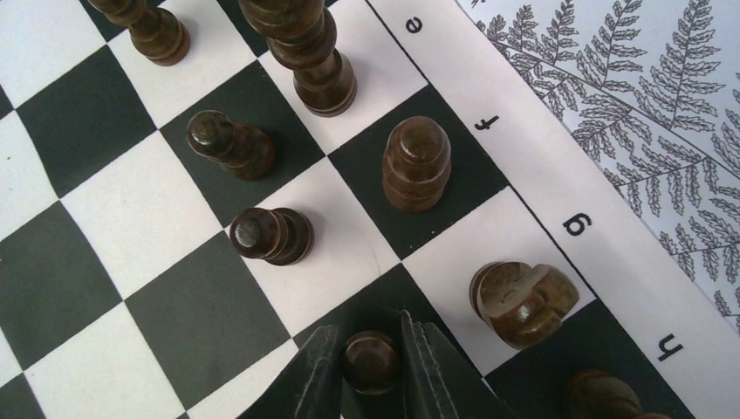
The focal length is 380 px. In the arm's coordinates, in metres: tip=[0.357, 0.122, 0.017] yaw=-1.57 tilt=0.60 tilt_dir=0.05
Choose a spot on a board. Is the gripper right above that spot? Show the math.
Board: at (155, 326)
Spot straight below the gripper: (379, 345)
Gap right in the image ≈ -0.065 m
Gap up in the image ≈ 0.003 m
Image right, in the arm's axes = (cos(yaw), sin(yaw)) = (cos(-1.57), sin(-1.57)) = (0.001, -1.000)
Image up, in the arm's axes = (-sin(yaw), cos(yaw)) = (1.000, 0.001)
Move = gap right × image right + gap up × image up = -0.065 × (0.001, -1.000) + 0.003 × (1.000, 0.001) = (0.003, 0.065) m
New position = tip + move = (0.357, 0.122) + (0.003, 0.065) = (0.360, 0.187) m
Distance to move = √(0.003² + 0.065²) = 0.065 m
Lined up (within 0.02 m)? 0.065 ≥ 0.02, so no
